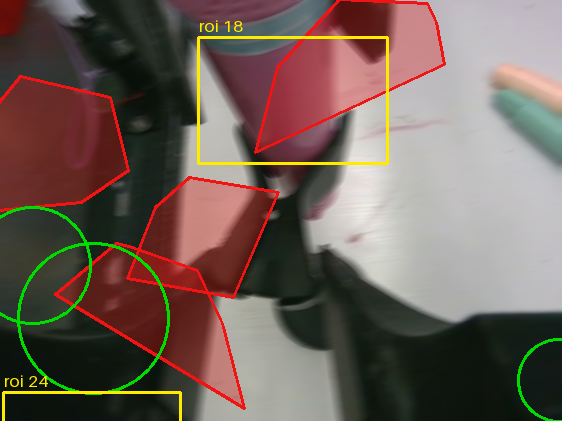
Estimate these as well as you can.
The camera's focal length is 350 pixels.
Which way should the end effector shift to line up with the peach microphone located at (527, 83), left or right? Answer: Should be right.
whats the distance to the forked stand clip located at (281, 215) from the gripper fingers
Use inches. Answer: Looks like 1.3 inches.
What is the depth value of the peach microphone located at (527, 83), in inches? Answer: Close to 16.1 inches.
